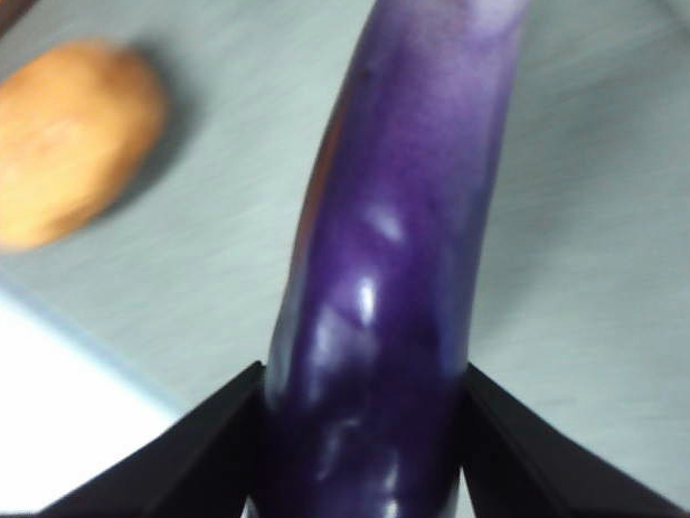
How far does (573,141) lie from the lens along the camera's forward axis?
26.3cm

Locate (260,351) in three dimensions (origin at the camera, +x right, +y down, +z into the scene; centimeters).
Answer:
(-4.5, 4.9, 26.9)

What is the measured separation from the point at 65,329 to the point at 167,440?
0.21 metres

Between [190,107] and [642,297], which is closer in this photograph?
[190,107]

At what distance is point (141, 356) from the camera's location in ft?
0.86

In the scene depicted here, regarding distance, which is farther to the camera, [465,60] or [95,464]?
[95,464]

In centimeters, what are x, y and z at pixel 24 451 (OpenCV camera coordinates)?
(-16.7, 10.0, 26.7)

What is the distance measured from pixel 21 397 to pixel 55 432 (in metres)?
0.03

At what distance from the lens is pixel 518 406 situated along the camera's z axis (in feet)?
0.31

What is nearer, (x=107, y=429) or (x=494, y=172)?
(x=494, y=172)

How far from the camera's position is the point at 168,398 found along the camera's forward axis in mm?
269

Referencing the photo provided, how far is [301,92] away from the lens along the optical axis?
0.816 feet

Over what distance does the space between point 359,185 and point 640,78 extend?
0.24 m

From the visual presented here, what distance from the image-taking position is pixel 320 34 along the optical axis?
0.24m

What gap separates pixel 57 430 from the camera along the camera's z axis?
0.27m

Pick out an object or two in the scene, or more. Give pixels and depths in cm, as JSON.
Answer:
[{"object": "potato", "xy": [67, 139], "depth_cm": 19.9}, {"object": "glossy dark purple eggplant", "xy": [380, 280], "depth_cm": 8.2}]

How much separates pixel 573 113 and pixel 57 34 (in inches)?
10.08

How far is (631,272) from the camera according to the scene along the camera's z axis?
276 millimetres
